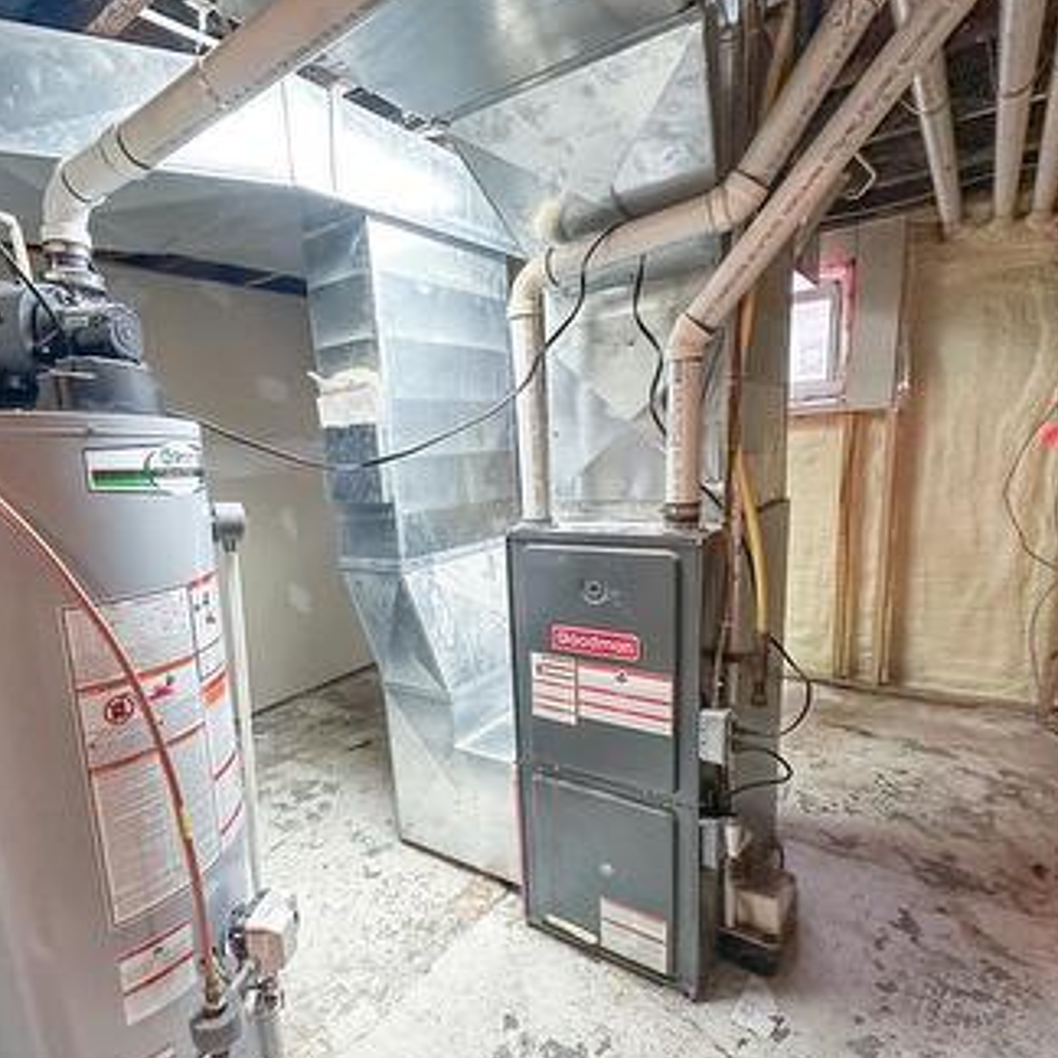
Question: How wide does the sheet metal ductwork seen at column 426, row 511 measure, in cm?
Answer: About 38 cm.

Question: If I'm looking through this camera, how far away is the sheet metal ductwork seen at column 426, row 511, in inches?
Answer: About 71 in.

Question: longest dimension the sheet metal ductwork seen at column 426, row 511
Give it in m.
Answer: About 1.45 m.

